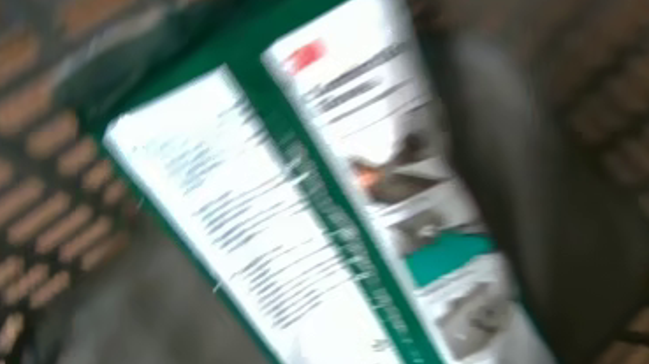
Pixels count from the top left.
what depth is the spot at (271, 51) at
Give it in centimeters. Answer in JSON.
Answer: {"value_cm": 23.7}
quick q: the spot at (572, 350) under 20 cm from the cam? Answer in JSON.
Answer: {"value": false}
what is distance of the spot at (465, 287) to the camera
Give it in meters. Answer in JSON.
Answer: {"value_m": 0.277}
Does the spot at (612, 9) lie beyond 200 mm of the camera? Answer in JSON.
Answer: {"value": true}
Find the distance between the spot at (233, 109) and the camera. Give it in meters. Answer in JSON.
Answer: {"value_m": 0.240}
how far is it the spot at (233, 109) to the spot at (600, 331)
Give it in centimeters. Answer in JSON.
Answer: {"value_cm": 25.9}
